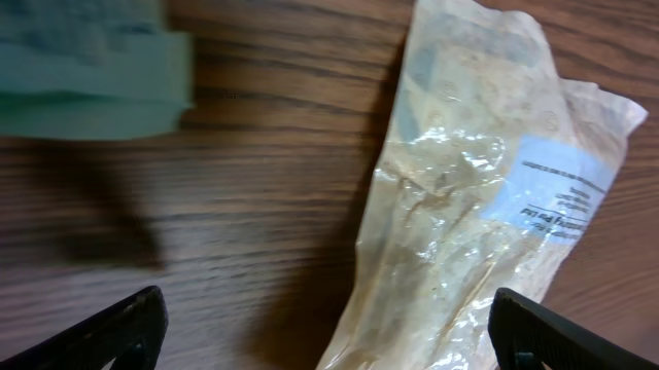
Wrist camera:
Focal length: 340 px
three-part TCP move to the packet = right: 6 cm, up: 3 cm, forward: 4 cm
